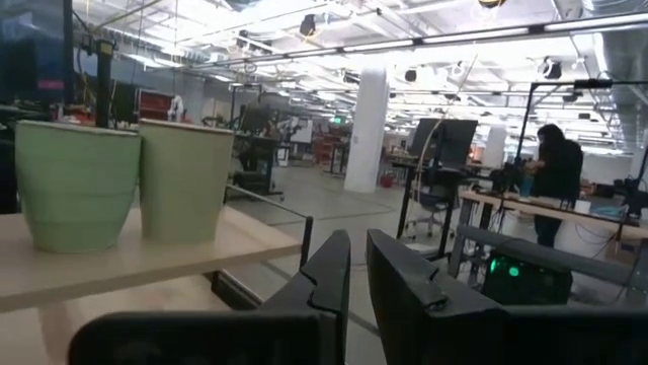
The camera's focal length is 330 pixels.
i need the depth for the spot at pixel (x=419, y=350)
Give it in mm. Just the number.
65

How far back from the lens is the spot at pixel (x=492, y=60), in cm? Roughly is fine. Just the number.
435

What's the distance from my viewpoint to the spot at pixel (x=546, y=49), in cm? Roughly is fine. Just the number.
399

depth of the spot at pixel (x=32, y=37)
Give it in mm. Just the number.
896

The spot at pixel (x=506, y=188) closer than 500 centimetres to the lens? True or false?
True

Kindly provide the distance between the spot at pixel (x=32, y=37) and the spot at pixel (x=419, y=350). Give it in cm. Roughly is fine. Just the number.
125

